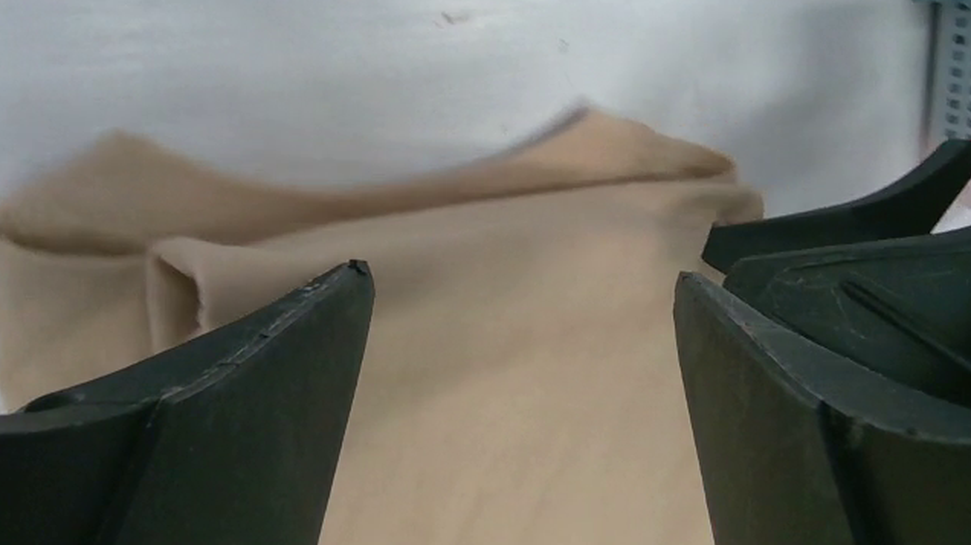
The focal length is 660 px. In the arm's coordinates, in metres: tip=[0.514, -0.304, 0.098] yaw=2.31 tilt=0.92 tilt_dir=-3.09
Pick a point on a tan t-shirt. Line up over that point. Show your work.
Tan t-shirt: at (432, 231)
Going straight down, the gripper lands at: (365, 217)
Gap right in the image ≈ 0.021 m
Gap up in the image ≈ -0.007 m
Image right, in the arm's axes = (cos(yaw), sin(yaw)) = (cos(2.31), sin(2.31)) = (-0.674, 0.739)
Image up, in the arm's axes = (-sin(yaw), cos(yaw)) = (-0.739, -0.674)
Move = gap right × image right + gap up × image up = 0.021 × (-0.674, 0.739) + (-0.007) × (-0.739, -0.674) = (-0.009, 0.020) m
Target = tip + move = (0.514, -0.304) + (-0.009, 0.020) = (0.505, -0.284) m
Distance to move = √((-0.009)² + 0.020²) = 0.022 m
Lined up to begin with (within 0.02 m)? 0.022 ≥ 0.02, so no
